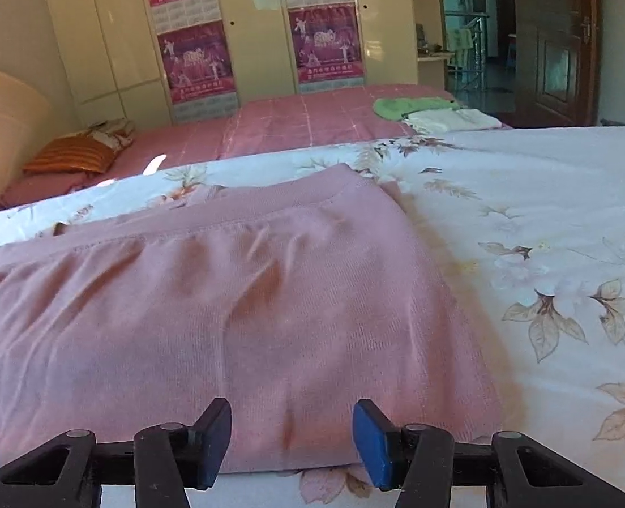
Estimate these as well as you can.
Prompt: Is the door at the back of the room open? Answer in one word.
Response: Yes

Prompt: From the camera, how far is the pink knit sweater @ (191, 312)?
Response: 10.2 in

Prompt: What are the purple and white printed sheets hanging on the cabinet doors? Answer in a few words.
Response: Wall calendars

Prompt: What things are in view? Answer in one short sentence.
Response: A pink knit garment on a floral sheet, two black gripper fingers, a pink-covered bed, an orange striped pillow, folded green and white cloths, cabinets with posters, and a brown door are in view.

